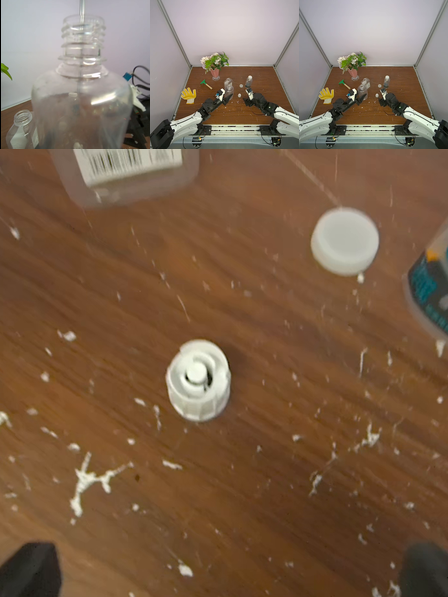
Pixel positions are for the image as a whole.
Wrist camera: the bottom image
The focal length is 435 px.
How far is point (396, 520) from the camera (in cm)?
21.8
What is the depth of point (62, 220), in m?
0.294
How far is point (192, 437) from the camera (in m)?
0.233
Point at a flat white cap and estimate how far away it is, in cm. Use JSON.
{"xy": [346, 242], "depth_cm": 28.5}
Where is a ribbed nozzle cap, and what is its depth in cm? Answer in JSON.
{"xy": [197, 378], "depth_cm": 22.5}
